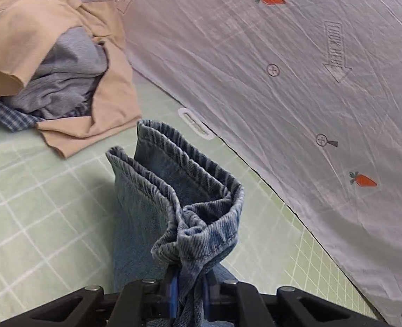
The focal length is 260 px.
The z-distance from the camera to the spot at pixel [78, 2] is 16in.
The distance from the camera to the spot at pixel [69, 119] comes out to 13in.
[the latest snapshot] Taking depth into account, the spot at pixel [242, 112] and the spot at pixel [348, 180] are 11in apart.
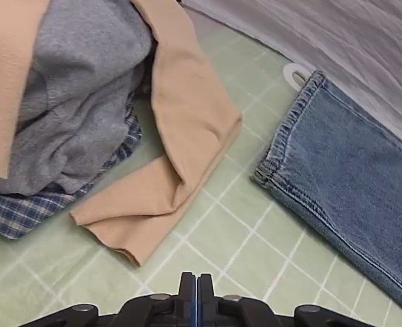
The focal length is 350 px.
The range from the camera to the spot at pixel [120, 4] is 12in.
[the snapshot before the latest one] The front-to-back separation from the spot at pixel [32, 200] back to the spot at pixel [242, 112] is 14in.
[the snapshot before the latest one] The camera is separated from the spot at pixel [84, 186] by 11in.
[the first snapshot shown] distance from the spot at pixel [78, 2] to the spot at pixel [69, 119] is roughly 12in
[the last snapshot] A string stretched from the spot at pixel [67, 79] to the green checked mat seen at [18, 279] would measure 5in.
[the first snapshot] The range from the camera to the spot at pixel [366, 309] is 20in.
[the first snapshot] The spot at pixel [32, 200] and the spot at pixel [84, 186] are 3in apart.
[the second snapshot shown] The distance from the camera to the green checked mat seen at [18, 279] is 8in.
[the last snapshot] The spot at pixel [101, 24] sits 9in from the camera.
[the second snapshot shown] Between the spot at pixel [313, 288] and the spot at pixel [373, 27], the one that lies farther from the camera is the spot at pixel [373, 27].
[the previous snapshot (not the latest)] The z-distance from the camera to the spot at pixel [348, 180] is 21in.
